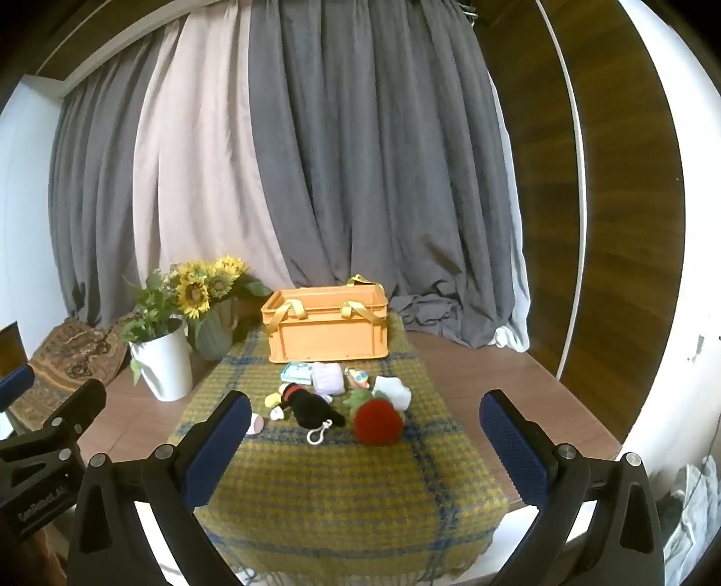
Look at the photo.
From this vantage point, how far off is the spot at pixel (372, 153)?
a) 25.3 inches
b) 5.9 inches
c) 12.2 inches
a

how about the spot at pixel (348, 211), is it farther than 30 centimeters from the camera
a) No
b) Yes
b

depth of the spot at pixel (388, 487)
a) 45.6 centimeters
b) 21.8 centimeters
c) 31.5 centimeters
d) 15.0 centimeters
c

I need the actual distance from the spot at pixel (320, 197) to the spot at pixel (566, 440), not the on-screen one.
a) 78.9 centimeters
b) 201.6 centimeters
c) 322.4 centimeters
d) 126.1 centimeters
a

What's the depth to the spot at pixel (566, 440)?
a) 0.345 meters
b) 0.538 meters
a

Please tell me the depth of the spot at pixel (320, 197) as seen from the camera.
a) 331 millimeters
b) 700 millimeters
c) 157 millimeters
b

